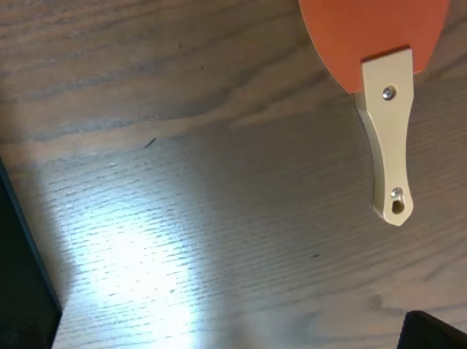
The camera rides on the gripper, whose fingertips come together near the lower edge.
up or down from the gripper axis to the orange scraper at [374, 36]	up
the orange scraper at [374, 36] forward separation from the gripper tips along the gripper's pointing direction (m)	0.181
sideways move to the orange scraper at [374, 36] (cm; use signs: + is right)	9.5
